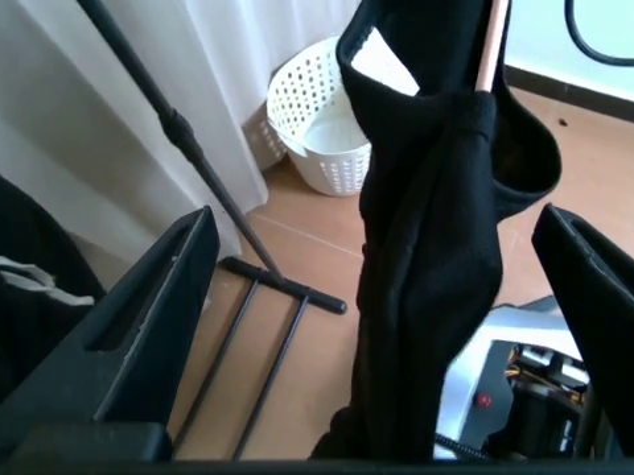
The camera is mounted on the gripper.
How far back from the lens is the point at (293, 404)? Its depth is about 1.19 metres.
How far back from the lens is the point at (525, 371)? Its depth is about 1.06 metres.
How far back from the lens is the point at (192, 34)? Its depth is about 0.80 metres.
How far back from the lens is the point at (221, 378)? Its depth is about 1.26 metres.
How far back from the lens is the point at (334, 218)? Its depth is about 1.39 metres.
